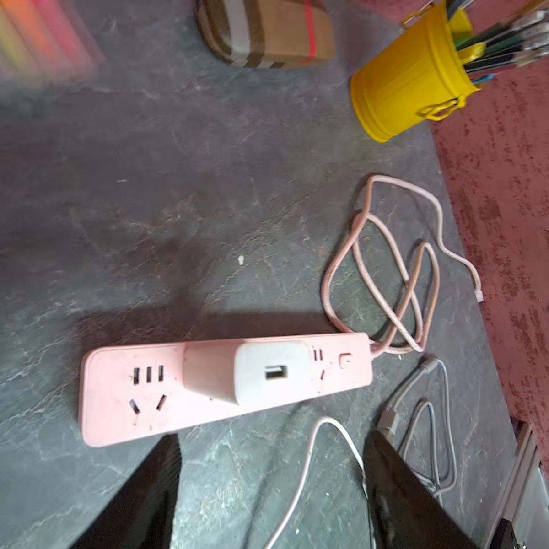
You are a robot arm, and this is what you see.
Which direction of camera yaw, left or right, would bring the pink power strip closer to the middle of the image?
Left.
For the longest reach from an image edge to the pink power strip, should the arm enter from the right or left edge?
Right.
